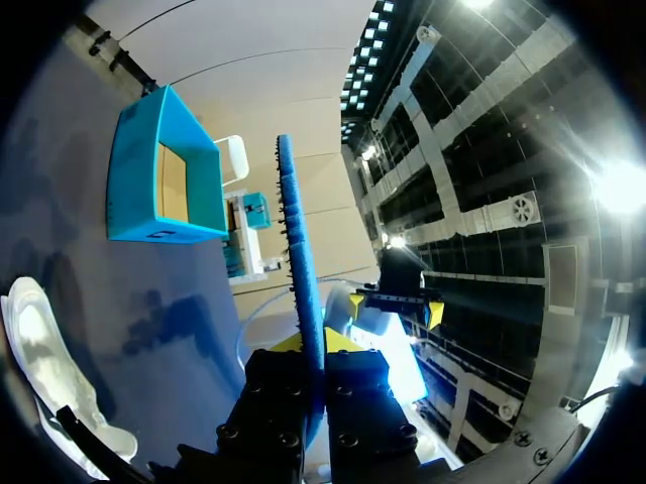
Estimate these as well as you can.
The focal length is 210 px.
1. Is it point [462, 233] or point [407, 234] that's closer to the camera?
Point [462, 233]
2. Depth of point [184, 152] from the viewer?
1.8 ft
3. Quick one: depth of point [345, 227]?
7.8 ft
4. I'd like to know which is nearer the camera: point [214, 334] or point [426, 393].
Point [214, 334]
